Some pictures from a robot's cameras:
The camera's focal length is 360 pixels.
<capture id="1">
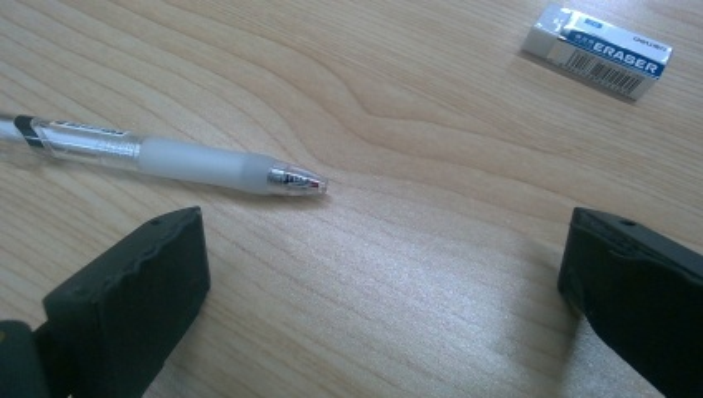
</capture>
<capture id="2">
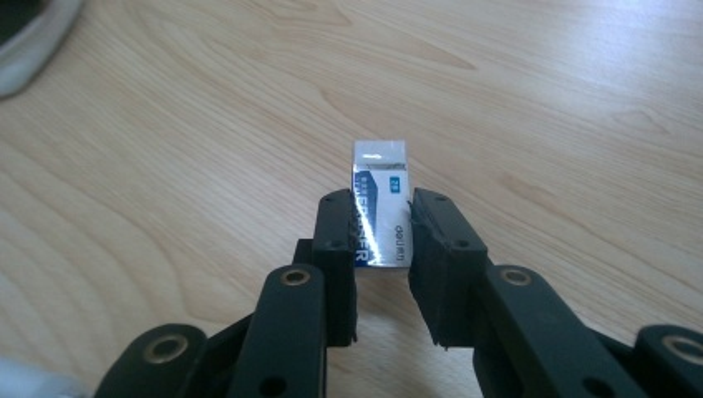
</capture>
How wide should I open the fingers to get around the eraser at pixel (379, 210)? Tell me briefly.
Measured across, the eraser at pixel (379, 210) comes to 1.4 cm.

